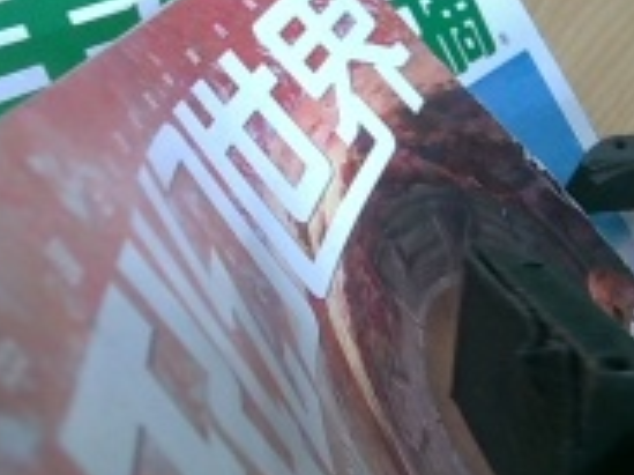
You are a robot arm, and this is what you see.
Operator: Please report the distance between the lens and the surface at (x=334, y=1).
Robot: ~17.3 centimetres
Operator: Please tell me whether the surface at (x=382, y=32) or the surface at (x=479, y=279) is farther from the camera.
Robot: The surface at (x=382, y=32)
Operator: Report the depth difference of the surface at (x=410, y=247) with respect to the surface at (x=233, y=116).
Robot: ~2.9 centimetres
Operator: Is the surface at (x=483, y=213) in excess of 8.1 centimetres from the lens?
Robot: Yes
Operator: What is the distance between the camera and the surface at (x=476, y=105)?
Robot: ~19.2 centimetres
